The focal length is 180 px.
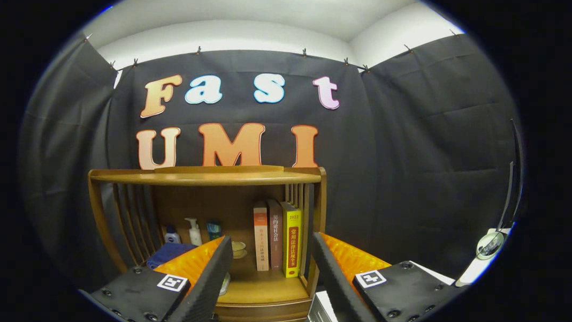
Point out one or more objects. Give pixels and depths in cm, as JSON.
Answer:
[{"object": "wooden cabinet", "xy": [205, 183], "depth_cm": 29.5}, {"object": "blue cloth", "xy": [170, 253], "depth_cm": 42.5}, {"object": "wooden countertop", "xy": [264, 291], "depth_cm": 36.9}, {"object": "small bowl", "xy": [238, 248], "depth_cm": 56.2}]

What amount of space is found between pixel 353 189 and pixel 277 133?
58.5 cm

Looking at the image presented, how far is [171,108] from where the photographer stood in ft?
2.648

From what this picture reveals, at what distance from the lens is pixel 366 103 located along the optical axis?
3.531ft

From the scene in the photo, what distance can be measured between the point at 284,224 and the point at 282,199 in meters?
0.223

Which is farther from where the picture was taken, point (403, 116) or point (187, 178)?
point (403, 116)

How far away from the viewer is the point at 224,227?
62.8 cm

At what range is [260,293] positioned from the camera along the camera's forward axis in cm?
35.4

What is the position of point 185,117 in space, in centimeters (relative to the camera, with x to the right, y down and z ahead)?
(-54.7, -28.8, 82.4)

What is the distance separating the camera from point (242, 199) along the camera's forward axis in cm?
65.3

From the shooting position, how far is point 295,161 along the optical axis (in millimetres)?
939

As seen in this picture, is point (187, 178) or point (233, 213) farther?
point (233, 213)

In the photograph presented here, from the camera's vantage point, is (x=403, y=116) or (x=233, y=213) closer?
(x=233, y=213)

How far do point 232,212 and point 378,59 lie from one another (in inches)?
61.48

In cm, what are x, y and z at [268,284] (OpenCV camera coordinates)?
(-4.1, 43.4, 40.9)

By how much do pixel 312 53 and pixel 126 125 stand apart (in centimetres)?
137.9

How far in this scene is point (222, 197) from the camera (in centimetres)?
63.7

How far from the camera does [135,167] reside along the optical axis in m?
0.744
